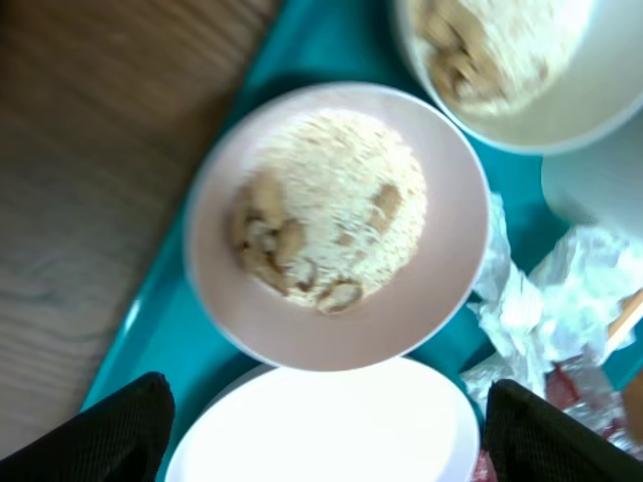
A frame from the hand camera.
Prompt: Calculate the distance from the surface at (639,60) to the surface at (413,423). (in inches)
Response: About 8.9 inches.

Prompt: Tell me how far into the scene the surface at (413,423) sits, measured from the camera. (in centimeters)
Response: About 27.3 centimeters.

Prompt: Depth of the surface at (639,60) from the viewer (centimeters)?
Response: About 17.1 centimeters.

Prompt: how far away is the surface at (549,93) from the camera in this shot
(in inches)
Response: About 7.6 inches.

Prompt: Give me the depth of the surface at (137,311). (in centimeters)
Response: About 20.5 centimeters.

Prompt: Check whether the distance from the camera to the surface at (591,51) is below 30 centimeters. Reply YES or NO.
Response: YES.

